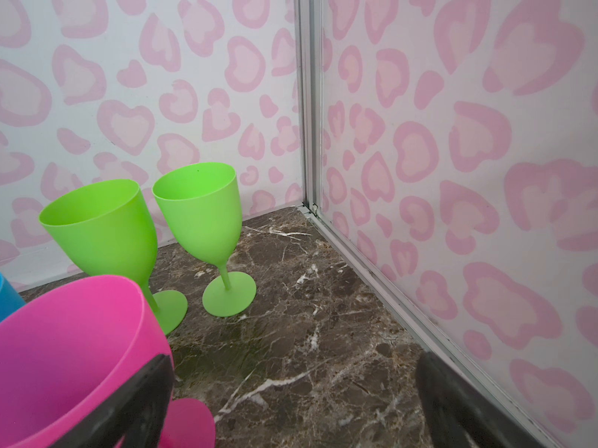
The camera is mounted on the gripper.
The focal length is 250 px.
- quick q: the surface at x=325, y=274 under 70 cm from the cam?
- Yes
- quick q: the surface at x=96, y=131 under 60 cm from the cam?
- Yes
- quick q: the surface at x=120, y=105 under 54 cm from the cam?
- Yes
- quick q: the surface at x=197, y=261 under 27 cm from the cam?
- No
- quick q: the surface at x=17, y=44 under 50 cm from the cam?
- Yes
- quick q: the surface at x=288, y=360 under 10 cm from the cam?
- No
